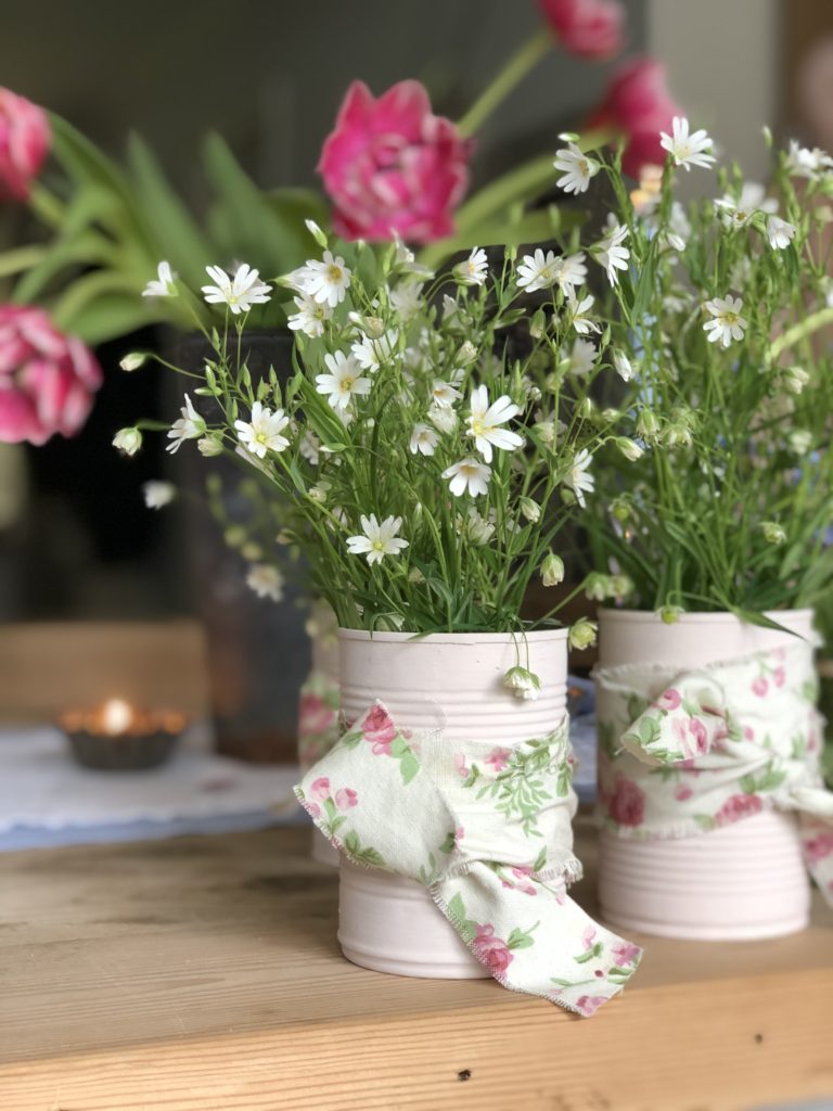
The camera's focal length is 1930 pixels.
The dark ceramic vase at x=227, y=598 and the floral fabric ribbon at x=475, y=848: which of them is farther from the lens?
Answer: dark ceramic vase
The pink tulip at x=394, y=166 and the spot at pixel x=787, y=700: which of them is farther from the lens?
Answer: pink tulip at x=394, y=166
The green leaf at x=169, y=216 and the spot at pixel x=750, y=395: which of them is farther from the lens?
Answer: green leaf at x=169, y=216
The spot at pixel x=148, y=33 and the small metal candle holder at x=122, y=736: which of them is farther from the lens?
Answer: spot at pixel x=148, y=33
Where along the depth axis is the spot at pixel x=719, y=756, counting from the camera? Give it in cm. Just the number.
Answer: 68.7
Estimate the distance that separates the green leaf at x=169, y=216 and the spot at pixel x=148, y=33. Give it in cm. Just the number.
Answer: 43.2
